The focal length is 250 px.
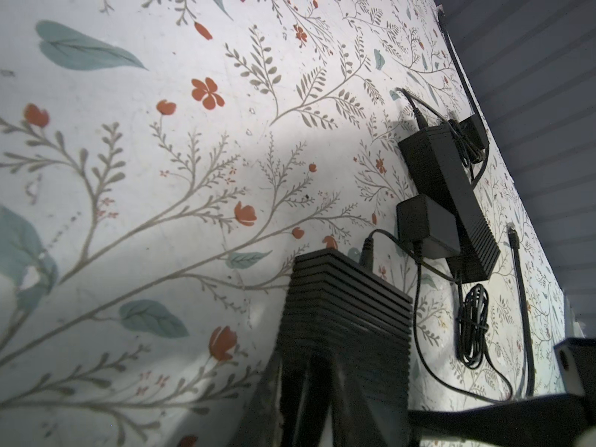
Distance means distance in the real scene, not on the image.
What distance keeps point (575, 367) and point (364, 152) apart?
0.162 meters

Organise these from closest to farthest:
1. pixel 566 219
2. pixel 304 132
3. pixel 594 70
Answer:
pixel 304 132, pixel 594 70, pixel 566 219

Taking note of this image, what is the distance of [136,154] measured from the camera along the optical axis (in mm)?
101

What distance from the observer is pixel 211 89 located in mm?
130

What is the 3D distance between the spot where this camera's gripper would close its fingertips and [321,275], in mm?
35

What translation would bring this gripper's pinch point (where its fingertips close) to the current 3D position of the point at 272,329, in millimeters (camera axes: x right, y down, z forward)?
(-14, -6, 21)

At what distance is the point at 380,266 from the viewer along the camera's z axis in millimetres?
174

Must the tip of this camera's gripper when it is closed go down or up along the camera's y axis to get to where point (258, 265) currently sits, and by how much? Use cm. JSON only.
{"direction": "up", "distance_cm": 3.2}

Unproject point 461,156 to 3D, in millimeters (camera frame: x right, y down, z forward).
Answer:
(218, -83, 327)

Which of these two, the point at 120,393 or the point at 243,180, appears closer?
the point at 120,393

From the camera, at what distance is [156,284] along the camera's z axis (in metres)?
0.093

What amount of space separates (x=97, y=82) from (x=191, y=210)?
2.22 inches

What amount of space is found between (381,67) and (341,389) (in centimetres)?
28.9

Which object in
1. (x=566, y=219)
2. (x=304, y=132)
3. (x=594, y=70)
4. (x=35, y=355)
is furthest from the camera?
(x=566, y=219)

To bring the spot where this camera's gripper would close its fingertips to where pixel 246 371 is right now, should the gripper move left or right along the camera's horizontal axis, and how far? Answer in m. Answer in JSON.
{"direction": "left", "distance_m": 0.023}

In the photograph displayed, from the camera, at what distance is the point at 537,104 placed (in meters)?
0.484

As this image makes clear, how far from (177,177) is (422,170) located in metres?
0.210

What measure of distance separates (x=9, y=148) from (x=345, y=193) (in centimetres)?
15.2

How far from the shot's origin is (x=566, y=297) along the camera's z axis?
0.546 meters

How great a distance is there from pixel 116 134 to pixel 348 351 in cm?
12.3

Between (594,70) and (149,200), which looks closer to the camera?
(149,200)

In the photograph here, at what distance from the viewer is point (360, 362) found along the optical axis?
0.108 metres

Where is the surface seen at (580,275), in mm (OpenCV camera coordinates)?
(614, 105, 522)

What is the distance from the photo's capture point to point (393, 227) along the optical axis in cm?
19.8

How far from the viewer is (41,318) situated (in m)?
0.075

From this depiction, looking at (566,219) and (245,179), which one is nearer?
(245,179)

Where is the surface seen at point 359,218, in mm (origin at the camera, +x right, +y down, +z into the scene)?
(44, -3, 175)
